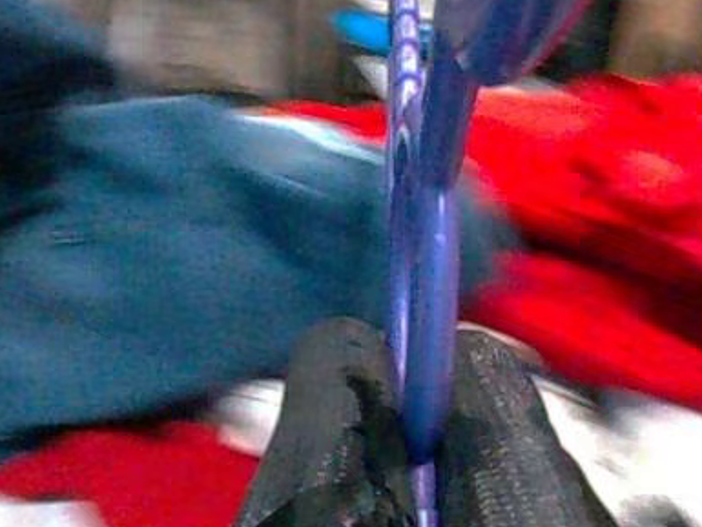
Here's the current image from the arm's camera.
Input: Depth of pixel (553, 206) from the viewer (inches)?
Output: About 12.1 inches
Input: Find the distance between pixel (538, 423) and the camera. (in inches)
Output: About 2.8 inches
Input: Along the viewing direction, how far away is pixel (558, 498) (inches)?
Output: About 2.4 inches
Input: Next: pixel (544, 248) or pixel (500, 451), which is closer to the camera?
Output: Pixel (500, 451)
